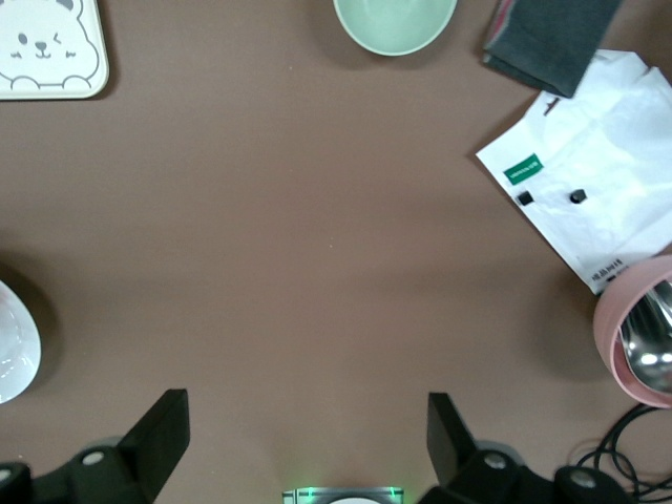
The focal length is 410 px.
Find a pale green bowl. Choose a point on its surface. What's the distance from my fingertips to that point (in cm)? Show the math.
Where the fingertips would meet: pixel (312, 401), depth ~ 16.4 cm
Pale green bowl: pixel (389, 26), depth ~ 43.1 cm
Forward = object depth - fingertip depth = 43.1 - 16.4 = 26.7 cm
Right of the fingertips ~ 6.4 cm
Down from the fingertips ~ -30.3 cm
Straight-line distance = sqrt(forward**2 + right**2 + down**2) = sqrt(26.7**2 + 6.4**2 + (-30.3)**2) = 40.9 cm
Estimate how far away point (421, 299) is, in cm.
54.8
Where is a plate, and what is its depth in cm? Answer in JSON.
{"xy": [19, 336], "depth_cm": 53.0}
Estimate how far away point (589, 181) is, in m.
0.50
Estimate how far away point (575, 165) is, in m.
0.49
